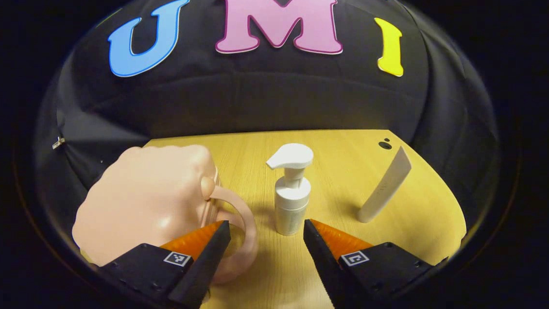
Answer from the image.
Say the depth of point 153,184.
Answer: Looks like 14.4 centimetres.
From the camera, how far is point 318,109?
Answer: Roughly 49.6 centimetres.
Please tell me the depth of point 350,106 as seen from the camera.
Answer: Roughly 49.0 centimetres from the viewpoint.
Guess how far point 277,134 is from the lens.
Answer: It's about 54.5 centimetres away.
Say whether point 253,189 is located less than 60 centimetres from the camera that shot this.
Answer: yes
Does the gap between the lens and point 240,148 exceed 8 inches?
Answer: yes
